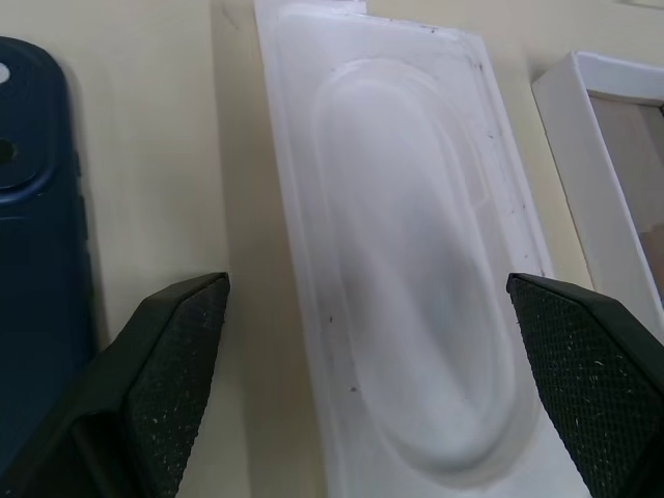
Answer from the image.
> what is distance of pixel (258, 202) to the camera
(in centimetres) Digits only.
11.4
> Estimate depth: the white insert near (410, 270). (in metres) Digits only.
0.122
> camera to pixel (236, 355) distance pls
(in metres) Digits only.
0.098
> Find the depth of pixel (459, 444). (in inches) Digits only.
4.4
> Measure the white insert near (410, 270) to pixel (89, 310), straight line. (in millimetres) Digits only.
84
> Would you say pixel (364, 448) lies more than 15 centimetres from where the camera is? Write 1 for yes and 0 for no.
0
